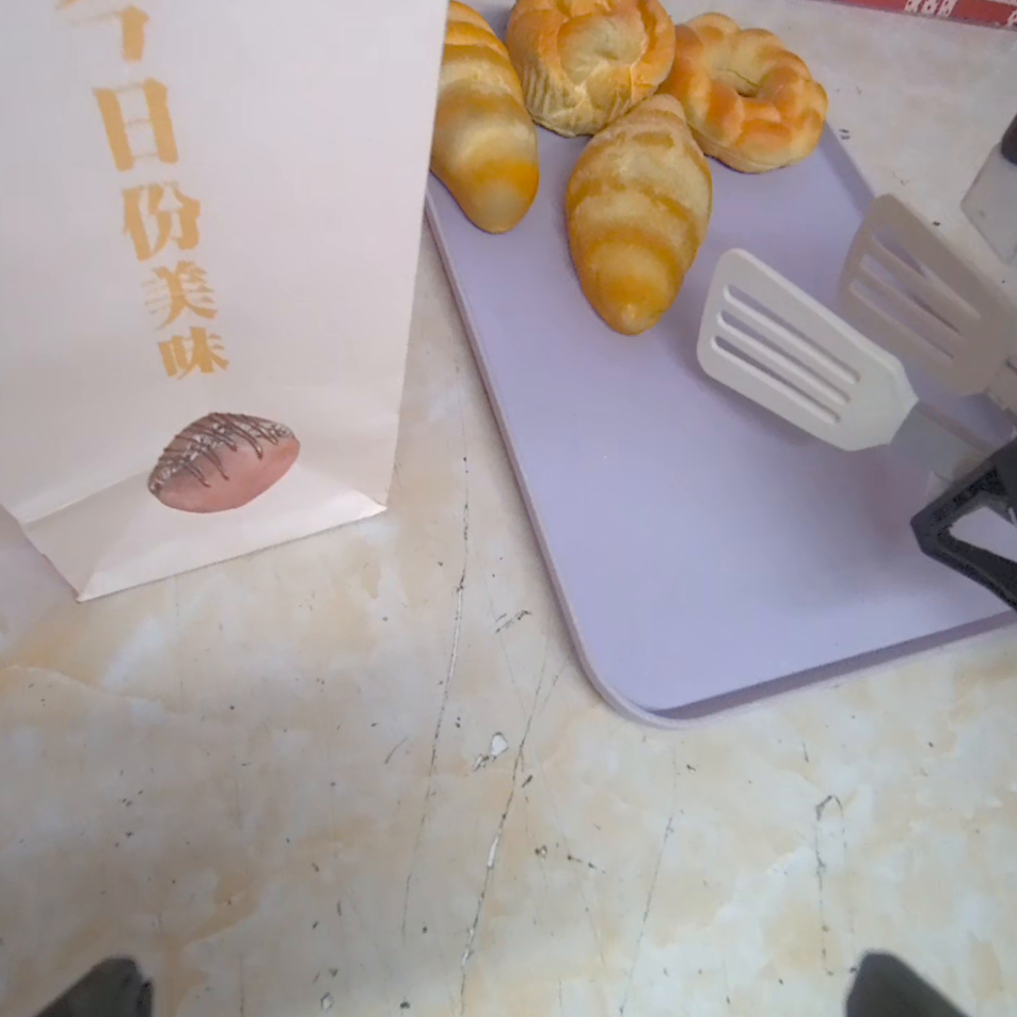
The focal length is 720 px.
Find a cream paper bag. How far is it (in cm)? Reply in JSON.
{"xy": [86, 164], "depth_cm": 12.5}
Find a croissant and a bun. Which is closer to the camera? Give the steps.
Croissant: at (641, 191), depth ≈ 31.3 cm
Bun: at (591, 41), depth ≈ 35.2 cm
Comparison: 31.3 < 35.2
Closer: croissant
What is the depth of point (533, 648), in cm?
26.5
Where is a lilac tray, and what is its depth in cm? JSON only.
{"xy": [741, 569], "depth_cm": 29.9}
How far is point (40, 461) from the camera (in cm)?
17.5
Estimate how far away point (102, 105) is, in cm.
11.9
